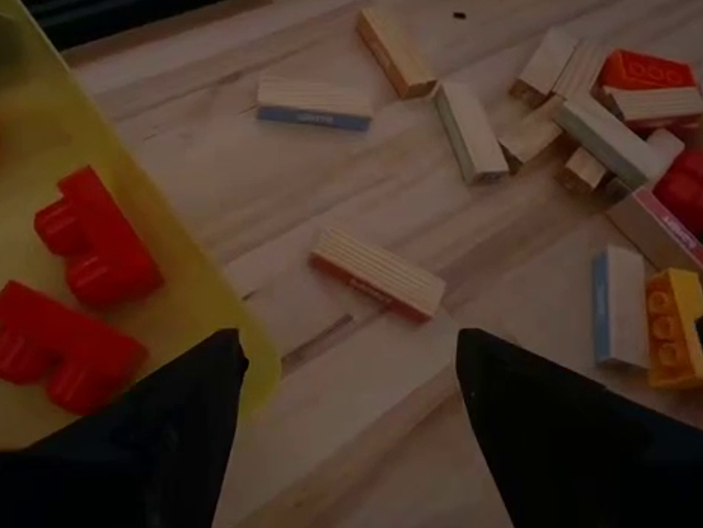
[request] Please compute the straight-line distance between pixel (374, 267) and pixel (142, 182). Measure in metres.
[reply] About 0.128 m, straight-line.
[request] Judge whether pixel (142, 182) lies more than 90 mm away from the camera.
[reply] yep
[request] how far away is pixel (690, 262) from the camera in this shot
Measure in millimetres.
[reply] Pixel (690, 262) sits about 320 mm away.
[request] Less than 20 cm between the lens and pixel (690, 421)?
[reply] nope
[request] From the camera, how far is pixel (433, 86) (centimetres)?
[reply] I'd estimate 35.2 cm.
